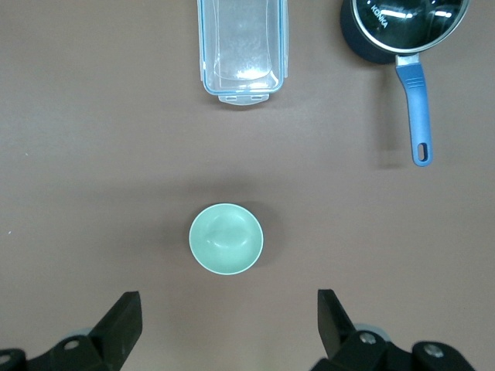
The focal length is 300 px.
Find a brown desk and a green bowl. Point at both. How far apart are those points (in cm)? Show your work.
Brown desk: at (93, 154), depth ≈ 57.6 cm
Green bowl: at (227, 239), depth ≈ 58.8 cm
Difference across the image ≈ 30.6 cm
Depth difference = 58.8 − 57.6 = 1.2 cm
Straight-line distance = √(difference across the image² + depth difference²) = √(30.6² + 1.2²) = 30.6 cm
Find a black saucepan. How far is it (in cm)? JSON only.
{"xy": [402, 28], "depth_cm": 45.1}
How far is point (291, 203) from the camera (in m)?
0.577
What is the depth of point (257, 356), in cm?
62.1
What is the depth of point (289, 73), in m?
0.540
